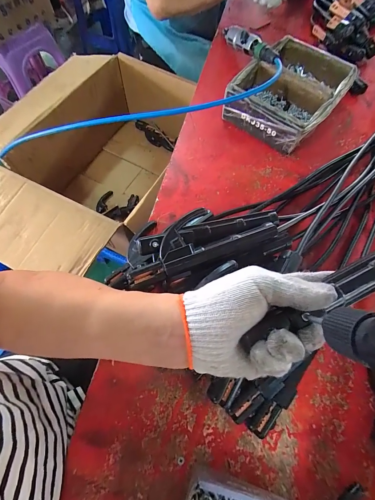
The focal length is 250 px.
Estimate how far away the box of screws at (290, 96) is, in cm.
54.2
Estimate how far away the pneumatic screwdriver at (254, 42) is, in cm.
56.8
